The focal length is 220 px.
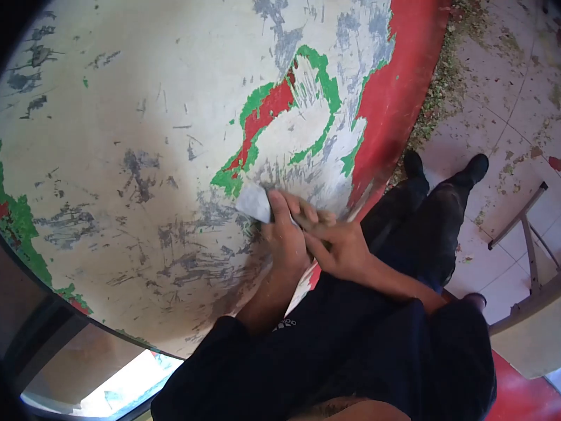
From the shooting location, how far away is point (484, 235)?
858 millimetres

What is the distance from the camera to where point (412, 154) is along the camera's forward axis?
1.062 meters

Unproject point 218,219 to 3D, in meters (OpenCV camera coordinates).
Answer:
(-0.078, 0.011, 0.261)

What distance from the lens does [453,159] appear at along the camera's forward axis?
884 mm

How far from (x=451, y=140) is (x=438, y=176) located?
0.236 m

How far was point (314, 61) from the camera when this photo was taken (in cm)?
21.6

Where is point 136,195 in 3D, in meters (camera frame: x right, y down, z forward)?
(-0.124, -0.014, 0.155)

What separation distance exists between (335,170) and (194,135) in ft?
1.161

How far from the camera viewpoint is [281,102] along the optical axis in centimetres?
22.5

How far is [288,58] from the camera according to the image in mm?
189

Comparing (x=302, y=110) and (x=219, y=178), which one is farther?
(x=302, y=110)

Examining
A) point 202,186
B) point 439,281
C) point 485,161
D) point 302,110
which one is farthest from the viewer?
point 485,161

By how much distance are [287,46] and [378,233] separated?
445 millimetres

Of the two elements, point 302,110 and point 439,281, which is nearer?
point 302,110

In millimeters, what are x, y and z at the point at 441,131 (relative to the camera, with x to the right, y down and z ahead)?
(859, -446, 873)

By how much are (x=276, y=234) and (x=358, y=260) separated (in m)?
0.119

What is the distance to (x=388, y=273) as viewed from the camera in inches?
11.13

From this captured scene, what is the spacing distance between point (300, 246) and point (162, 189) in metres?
0.181

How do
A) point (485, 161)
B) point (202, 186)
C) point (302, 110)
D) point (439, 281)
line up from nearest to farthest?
point (202, 186), point (302, 110), point (439, 281), point (485, 161)

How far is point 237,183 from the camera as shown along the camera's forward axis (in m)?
0.252

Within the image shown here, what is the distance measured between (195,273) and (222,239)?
0.063m

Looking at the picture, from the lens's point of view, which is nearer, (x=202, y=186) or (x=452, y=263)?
(x=202, y=186)

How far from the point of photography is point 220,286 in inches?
13.99
